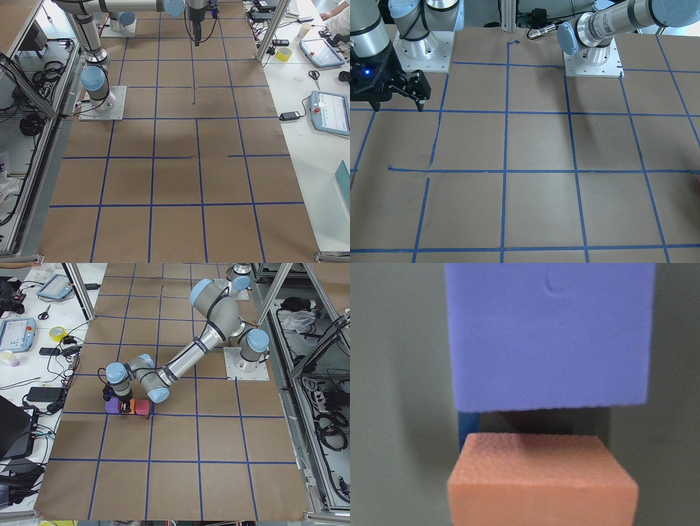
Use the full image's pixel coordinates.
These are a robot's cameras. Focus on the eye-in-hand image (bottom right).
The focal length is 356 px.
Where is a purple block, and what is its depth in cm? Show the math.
Pixel: (550, 332)
Endpoints: (449, 336), (650, 336)
Apparent size = 650 - 449 = 201 px
Real size ~ 5.8 cm
Distance from the camera = focal length * real size / apparent size = 356 * 5.8 / 201 = 10.3 cm
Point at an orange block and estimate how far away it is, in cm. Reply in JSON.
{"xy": [542, 520], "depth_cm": 10.9}
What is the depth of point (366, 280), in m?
0.156
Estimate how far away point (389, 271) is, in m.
0.155
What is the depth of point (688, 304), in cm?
15.6
